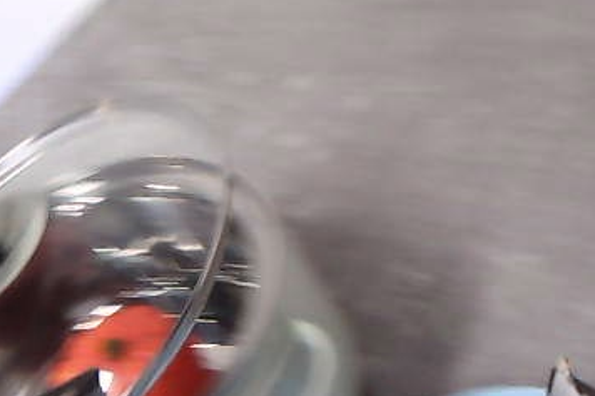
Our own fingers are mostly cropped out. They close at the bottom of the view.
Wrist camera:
Prompt: How much left-right adjustment before the fingers are lined up with the lid located at 122,279? I need it in cm.
Response: Left: 13.0 centimeters.

Prompt: Estimate how much forward motion is left before the fingertips draw even with the lid located at 122,279. I need it in cm.
Response: 32.6 centimeters.

